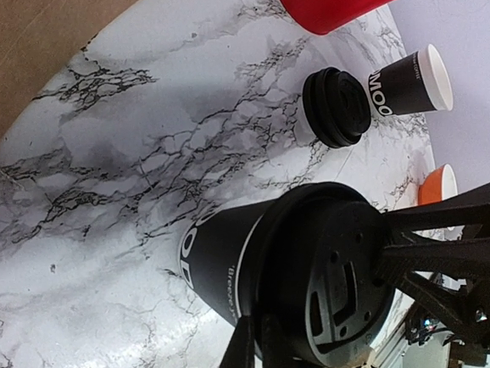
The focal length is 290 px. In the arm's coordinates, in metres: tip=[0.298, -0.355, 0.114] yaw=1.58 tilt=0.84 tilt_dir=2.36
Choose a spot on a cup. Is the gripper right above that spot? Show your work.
Cup: at (413, 85)
Where the gripper would land: (219, 308)
Gap right in the image ≈ 0.265 m
Gap up in the image ≈ 0.184 m
Image right, in the arm's axes = (cos(yaw), sin(yaw)) = (cos(1.58), sin(1.58)) = (-0.009, 1.000)
Image up, in the arm's axes = (-sin(yaw), cos(yaw)) = (-1.000, -0.009)
Move = gap right × image right + gap up × image up = 0.265 × (-0.009, 1.000) + 0.184 × (-1.000, -0.009) = (-0.186, 0.263) m
Goal = tip + move = (0.298, -0.355) + (-0.186, 0.263) = (0.112, -0.092) m
Length of the move = √((-0.186)² + 0.263²) = 0.322 m
Lined up (within 0.02 m)? 0.322 ≥ 0.02, so no
